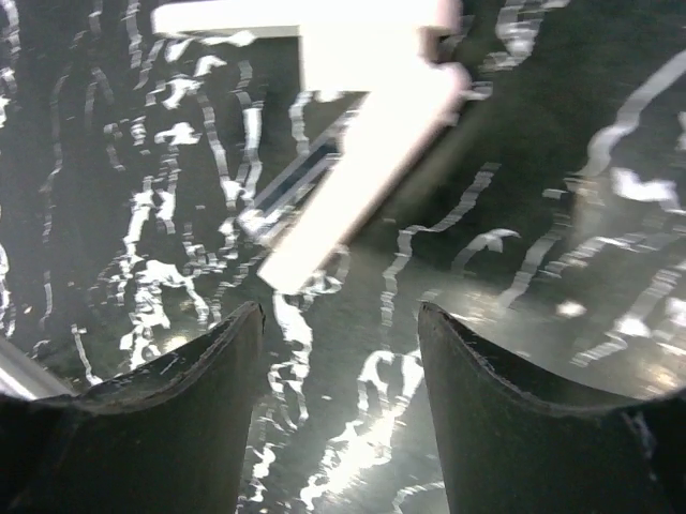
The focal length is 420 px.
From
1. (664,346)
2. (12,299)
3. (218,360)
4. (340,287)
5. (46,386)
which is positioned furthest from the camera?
(46,386)

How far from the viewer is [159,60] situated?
183mm

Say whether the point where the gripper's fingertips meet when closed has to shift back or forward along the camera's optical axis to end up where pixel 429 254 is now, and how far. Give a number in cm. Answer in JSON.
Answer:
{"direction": "forward", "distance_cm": 2.0}

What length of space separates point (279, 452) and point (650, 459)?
9.13 inches

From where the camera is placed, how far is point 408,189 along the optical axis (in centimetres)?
16.3

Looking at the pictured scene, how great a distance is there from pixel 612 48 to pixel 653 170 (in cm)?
4.0

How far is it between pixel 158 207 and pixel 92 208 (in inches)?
1.92

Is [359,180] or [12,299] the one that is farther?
[12,299]

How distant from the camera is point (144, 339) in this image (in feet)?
0.838

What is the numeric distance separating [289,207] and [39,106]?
155mm

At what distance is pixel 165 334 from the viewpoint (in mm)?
246

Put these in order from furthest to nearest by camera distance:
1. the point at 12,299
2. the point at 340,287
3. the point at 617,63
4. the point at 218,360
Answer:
the point at 12,299, the point at 340,287, the point at 617,63, the point at 218,360

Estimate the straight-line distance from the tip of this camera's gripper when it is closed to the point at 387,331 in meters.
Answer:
0.046

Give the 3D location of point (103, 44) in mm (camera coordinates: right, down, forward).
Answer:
(-112, -100, 191)

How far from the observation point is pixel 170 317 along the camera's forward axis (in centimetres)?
23.9

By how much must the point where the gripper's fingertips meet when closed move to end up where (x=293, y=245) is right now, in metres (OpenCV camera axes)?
(-0.019, -0.025, 0.011)

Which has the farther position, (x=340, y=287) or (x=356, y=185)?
(x=340, y=287)

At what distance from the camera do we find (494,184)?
0.151 m

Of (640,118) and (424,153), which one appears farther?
(424,153)

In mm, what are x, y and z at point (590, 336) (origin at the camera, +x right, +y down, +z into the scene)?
(91, 28, 157)

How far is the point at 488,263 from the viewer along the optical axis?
0.161 metres

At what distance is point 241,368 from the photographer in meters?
0.114

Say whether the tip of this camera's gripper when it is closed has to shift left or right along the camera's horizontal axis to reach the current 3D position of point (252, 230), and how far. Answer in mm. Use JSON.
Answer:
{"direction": "left", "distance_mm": 43}

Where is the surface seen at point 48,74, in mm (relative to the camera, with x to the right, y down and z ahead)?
(-151, -95, 210)

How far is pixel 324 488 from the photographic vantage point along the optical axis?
24.2 cm

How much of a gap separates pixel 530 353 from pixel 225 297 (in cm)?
14.7

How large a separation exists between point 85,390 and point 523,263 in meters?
0.309
